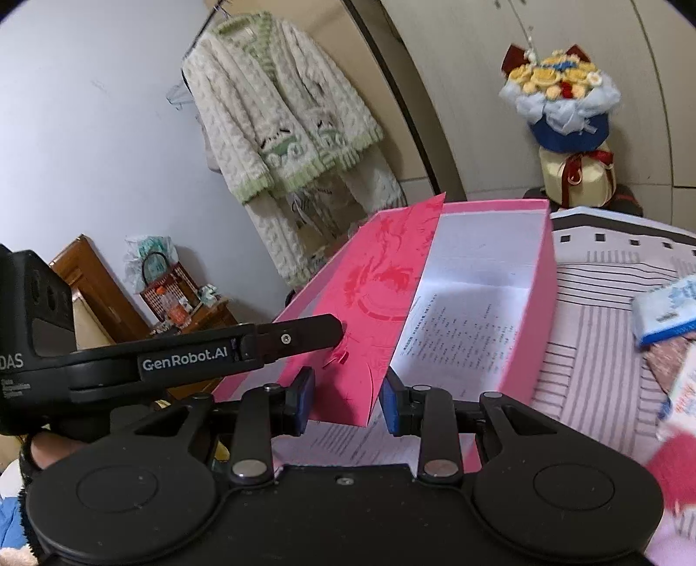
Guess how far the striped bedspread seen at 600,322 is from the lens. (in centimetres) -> 24.7
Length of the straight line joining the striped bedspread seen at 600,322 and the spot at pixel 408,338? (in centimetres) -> 21.3
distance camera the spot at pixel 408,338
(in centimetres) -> 35.4
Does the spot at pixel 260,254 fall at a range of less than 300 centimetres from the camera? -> Yes.
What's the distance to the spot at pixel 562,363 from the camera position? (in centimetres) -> 24.2
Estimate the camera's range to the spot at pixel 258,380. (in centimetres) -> 27.7
